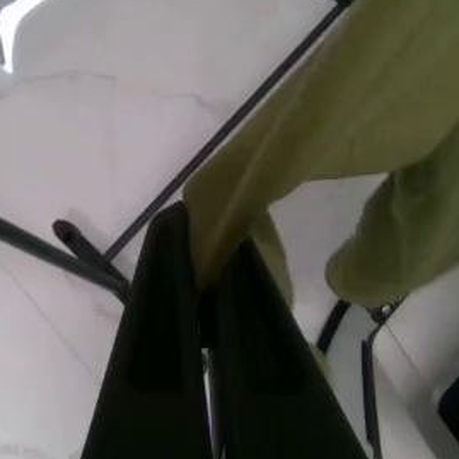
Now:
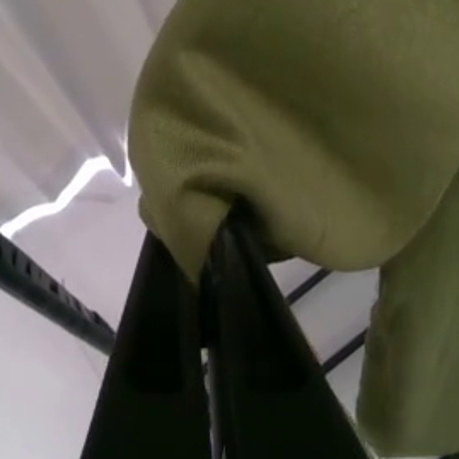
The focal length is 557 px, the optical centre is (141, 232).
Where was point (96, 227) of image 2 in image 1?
out of view
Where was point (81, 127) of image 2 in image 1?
out of view
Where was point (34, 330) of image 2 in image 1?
out of view
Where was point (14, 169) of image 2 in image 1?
out of view
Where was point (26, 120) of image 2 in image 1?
out of view
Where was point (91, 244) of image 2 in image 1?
out of view
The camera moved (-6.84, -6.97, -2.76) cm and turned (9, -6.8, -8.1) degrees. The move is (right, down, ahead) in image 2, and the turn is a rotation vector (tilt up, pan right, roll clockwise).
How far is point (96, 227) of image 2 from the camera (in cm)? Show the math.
Match in image 1: out of view, so can't triangulate
Depth by eye: about 133.8 cm
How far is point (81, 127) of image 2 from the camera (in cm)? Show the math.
Match in image 1: out of view, so can't triangulate
Depth by eye: about 127.9 cm
